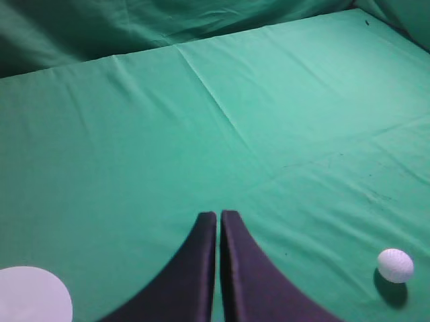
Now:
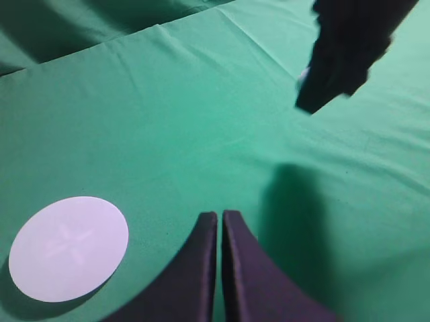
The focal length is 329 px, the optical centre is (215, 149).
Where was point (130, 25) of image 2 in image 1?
[84, 51]
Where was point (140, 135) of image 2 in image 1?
[89, 193]
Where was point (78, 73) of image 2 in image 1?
[20, 103]
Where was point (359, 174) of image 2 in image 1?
[296, 257]
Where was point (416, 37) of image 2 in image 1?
[352, 115]
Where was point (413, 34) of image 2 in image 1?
[350, 111]
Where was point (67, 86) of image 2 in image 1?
[6, 119]
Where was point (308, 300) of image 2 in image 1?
on the gripper
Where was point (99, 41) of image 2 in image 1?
[47, 66]
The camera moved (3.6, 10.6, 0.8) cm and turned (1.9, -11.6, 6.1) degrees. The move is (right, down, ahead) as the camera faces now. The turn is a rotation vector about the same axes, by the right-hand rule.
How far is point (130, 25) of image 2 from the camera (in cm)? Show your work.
Same point in image 1: (84, 51)
Lens distortion: small
Corrected for the turn = (84, 51) rotated by (-1.9, 11.6, -6.1) degrees = (149, 78)
Parallax in y = 78 − 25 = 53 px
Pixels from centre = 78 − 149 = -71 px
Depth = (focal length × move down − pixels from centre × move ahead) / parallax = (329 × 10.6 − (-71) × 0.8) / 53 = (3487.4 − (-56.8)) / 53 = 3544.2 / 53 = 66.9 cm
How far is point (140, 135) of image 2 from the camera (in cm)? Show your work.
Same point in image 1: (89, 193)
Lens distortion: small
Corrected for the turn = (89, 193) rotated by (-1.9, 11.6, -6.1) degrees = (166, 211)
Parallax in y = 211 − 135 = 76 px
Pixels from centre = 211 − 149 = 62 px
Depth = (focal length × move down − pixels from centre × move ahead) / parallax = (329 × 10.6 − 62 × 0.8) / 76 = (3487.4 − 49.6) / 76 = 3437.8 / 76 = 45.2 cm
